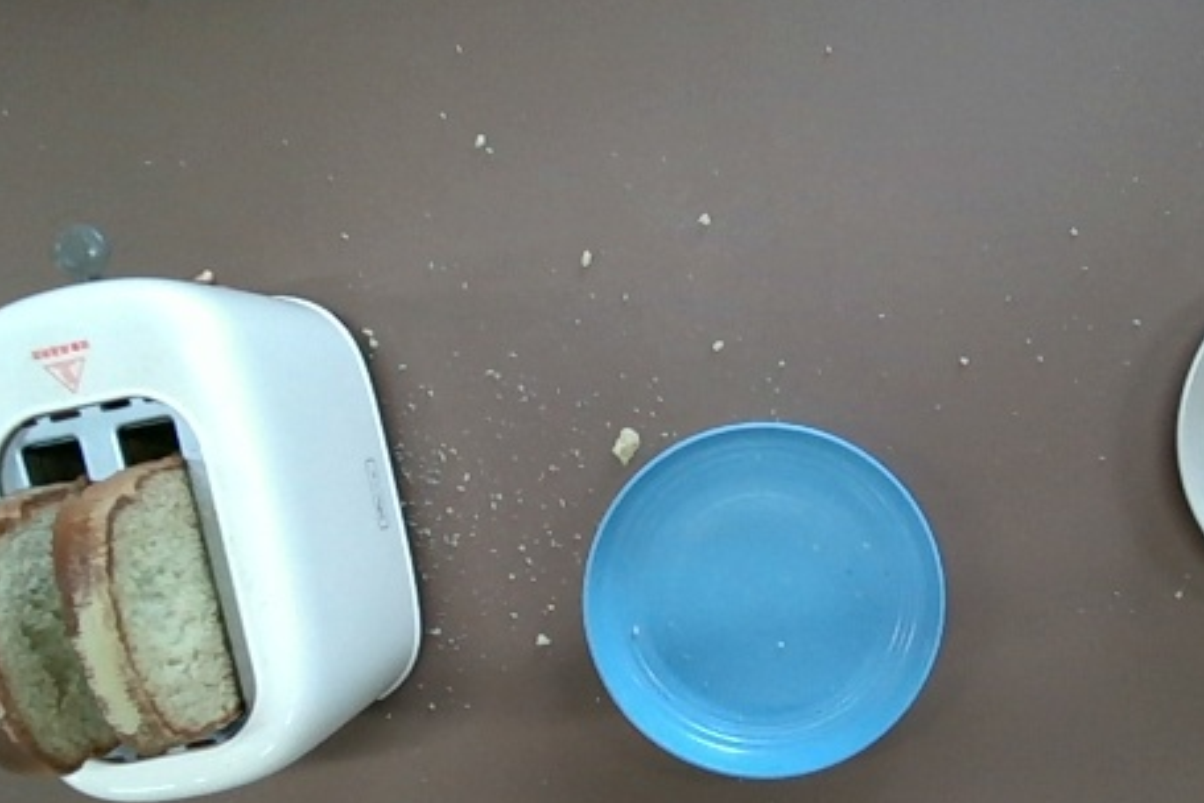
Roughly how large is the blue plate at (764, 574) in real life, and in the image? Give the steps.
Actual span ~ 19.8 cm
Edges: (584, 600), (943, 600)
Span in the image = 943 - 584 = 359 px
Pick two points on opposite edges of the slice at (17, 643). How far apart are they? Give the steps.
Actual span ~ 10.3 cm
Edges: (0, 500), (34, 772)
Span in the image = sqrt((34 - 0)**2 + (772 - 500)**2) = 274 px
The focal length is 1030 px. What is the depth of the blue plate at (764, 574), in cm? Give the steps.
Depth = focal length * actual span / span in the image = 1030 * 19.8 / 359 = 56.8 cm
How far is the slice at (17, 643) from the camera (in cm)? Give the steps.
Depth = focal length * actual span / span in the image = 1030 * 10.3 / 274 = 38.7 cm
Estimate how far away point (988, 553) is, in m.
0.582
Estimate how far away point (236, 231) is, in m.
0.568
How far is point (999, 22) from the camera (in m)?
0.551
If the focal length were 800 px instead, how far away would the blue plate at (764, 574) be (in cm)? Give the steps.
Depth = focal length * actual span / span in the image = 800 * 19.8 / 359 = 44.1 cm
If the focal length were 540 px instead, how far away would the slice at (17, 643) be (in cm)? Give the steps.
Depth = focal length * actual span / span in the image = 540 * 10.3 / 274 = 20.3 cm
